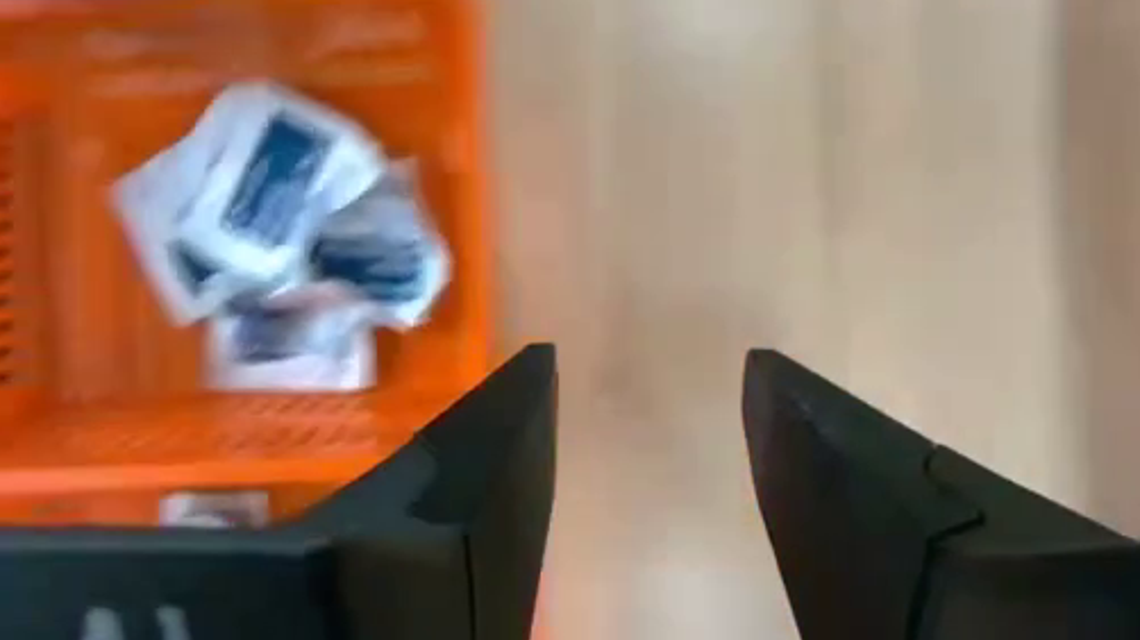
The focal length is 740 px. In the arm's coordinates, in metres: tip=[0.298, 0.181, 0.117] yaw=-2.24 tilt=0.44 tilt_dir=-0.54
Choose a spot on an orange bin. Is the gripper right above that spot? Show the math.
Orange bin: at (46, 416)
Where the gripper would land: (657, 355)
Offset right in the picture ≈ -0.166 m
Offset up in the picture ≈ -0.016 m
Picture right, in the arm's axes = (cos(yaw), sin(yaw)) = (cos(-2.24), sin(-2.24)) = (-0.620, -0.784)
Picture up, in the arm's axes = (-sin(yaw), cos(yaw)) = (0.784, -0.620)
Move = offset right · picture right + offset up · picture up = -0.166 · (-0.620, -0.784) + (-0.016) · (0.784, -0.620) = (0.090, 0.140) m
New position = tip + move = (0.298, 0.181) + (0.090, 0.140) = (0.388, 0.321) m
Distance to move = √(0.090² + 0.140²) = 0.166 m
Lined up (within 0.02 m)? 0.166 ≥ 0.02, so no
